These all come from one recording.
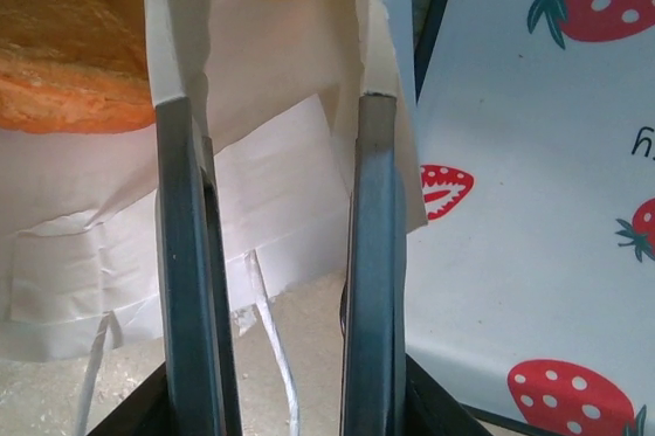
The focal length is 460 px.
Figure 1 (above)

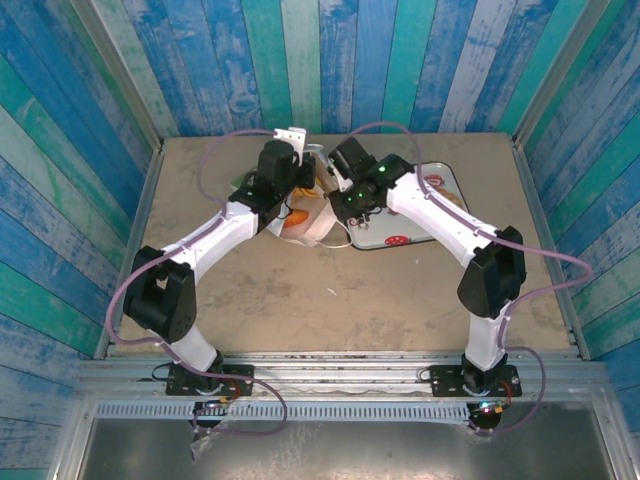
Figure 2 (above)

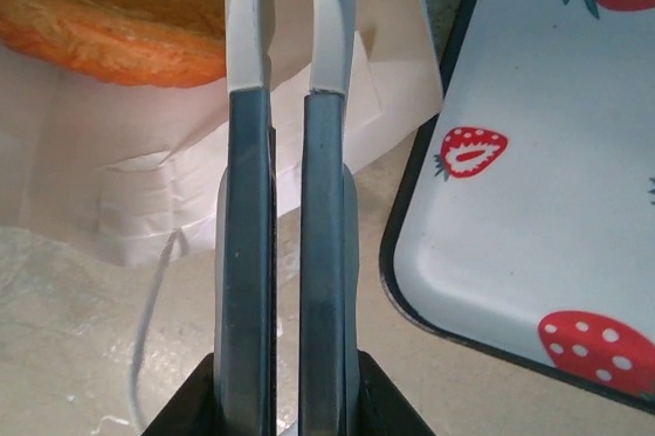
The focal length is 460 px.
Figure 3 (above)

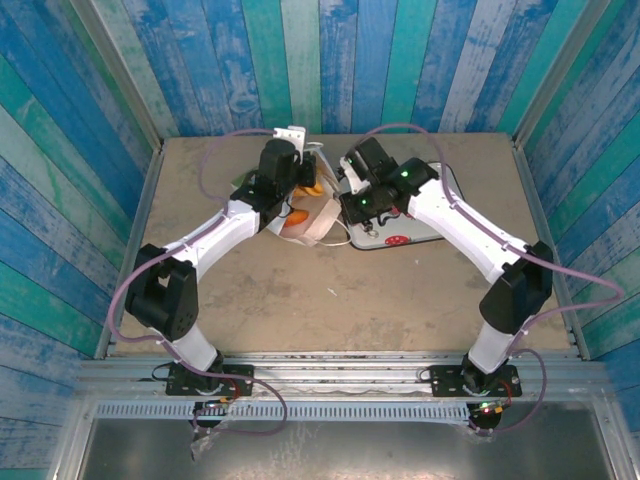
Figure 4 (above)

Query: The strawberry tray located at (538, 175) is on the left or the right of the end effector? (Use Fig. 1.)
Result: The strawberry tray located at (538, 175) lies to the gripper's right.
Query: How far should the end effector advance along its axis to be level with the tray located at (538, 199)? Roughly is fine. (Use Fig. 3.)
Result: Along where the gripper points, the separation between its tips and the tray located at (538, 199) is 7 inches.
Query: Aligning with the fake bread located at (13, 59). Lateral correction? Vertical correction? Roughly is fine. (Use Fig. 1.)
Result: To line the gripper up with the fake bread located at (13, 59), it should move 4 inches left and 2 inches up.
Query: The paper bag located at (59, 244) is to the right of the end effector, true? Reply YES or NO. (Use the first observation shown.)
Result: NO
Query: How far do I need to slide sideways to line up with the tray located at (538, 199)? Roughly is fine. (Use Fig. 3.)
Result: The TCP must translate sideways to align with the tray located at (538, 199), by 6 inches right.
